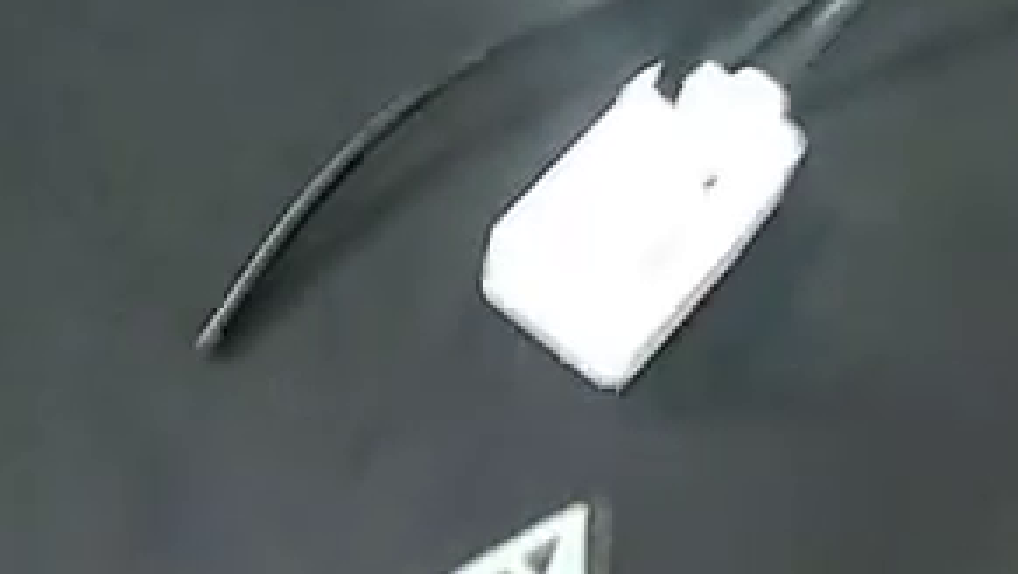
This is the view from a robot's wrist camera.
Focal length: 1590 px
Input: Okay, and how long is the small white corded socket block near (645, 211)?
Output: About 0.06 meters.
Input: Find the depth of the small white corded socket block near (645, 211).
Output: About 0.25 meters.
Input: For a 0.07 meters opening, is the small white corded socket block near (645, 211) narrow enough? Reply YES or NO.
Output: YES.
